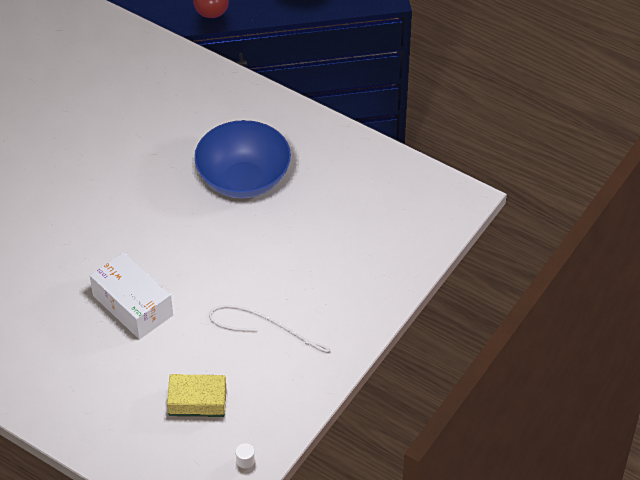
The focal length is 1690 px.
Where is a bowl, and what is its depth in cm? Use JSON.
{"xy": [242, 158], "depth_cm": 305.7}
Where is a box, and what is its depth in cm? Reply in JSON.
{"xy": [131, 295], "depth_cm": 279.6}
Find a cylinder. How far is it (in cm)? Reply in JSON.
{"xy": [245, 455], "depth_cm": 263.7}
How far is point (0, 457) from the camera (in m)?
3.644
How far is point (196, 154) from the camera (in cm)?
299.1
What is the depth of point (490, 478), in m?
2.346
